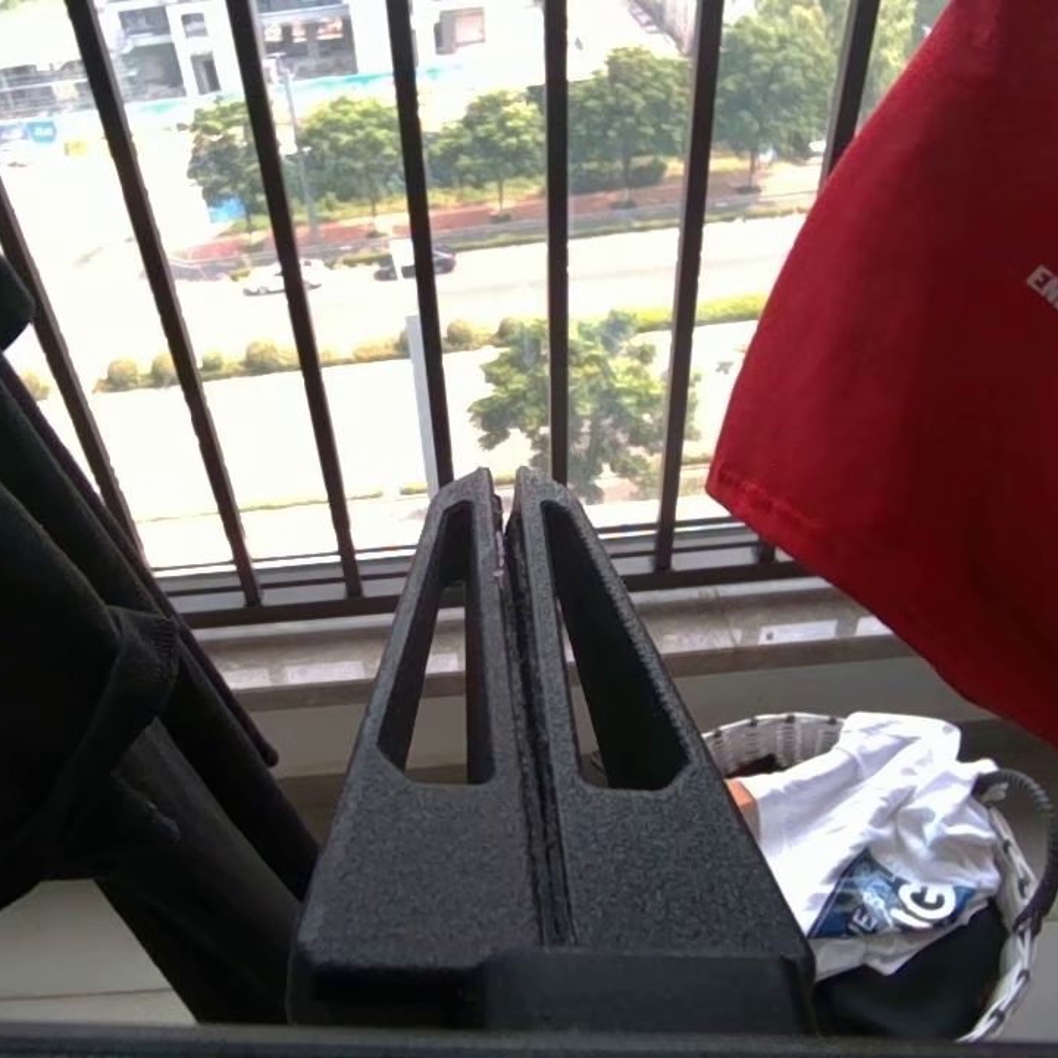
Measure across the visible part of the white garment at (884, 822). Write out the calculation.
Real size ≈ 21.3 cm
Endpoints: (842, 726), (935, 939)
Size in pixels = √((935 − 842)² + (939 − 726)²) = 232 px
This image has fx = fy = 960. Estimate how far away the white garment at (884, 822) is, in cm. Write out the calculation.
Distance = focal length × real size / size in pixels = 960 × 21.3 / 232 = 88.1 cm
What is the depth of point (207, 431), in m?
1.099
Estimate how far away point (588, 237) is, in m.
0.958
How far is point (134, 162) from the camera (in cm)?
91.1
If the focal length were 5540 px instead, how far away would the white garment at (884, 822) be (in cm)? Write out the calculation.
Distance = focal length × real size / size in pixels = 5540 × 21.3 / 232 = 508.6 cm
